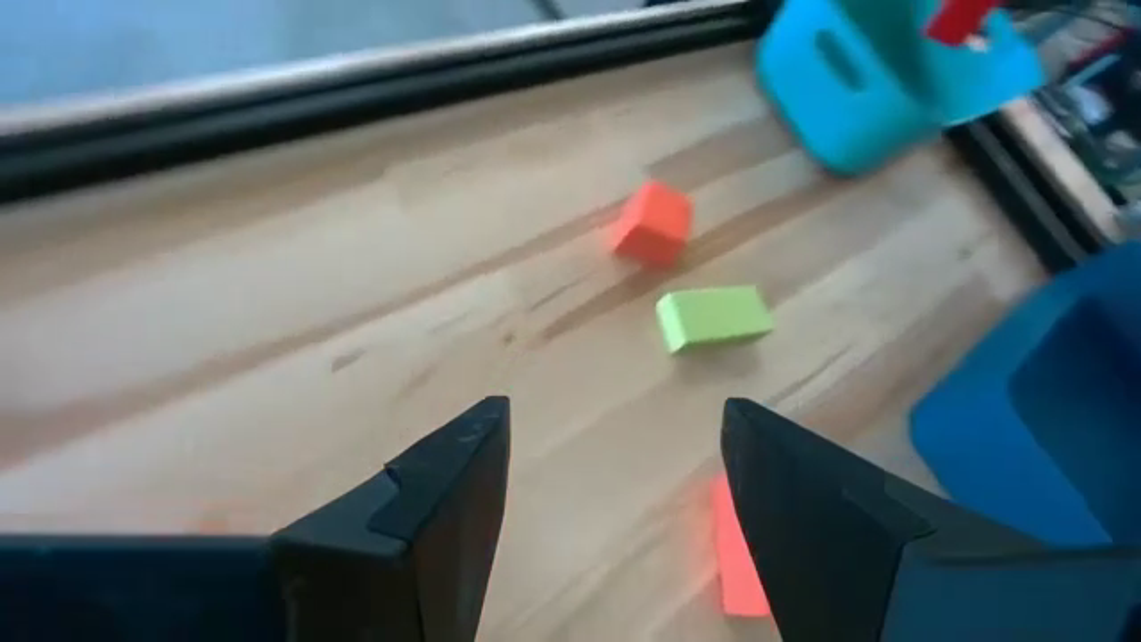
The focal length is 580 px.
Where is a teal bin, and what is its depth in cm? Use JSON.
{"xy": [869, 86], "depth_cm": 35.6}
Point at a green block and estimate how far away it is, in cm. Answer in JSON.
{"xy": [715, 314], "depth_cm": 30.8}
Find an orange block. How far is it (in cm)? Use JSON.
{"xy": [655, 222], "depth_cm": 29.7}
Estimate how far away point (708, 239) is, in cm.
34.4
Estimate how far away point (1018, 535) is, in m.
0.062
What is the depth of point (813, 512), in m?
0.074
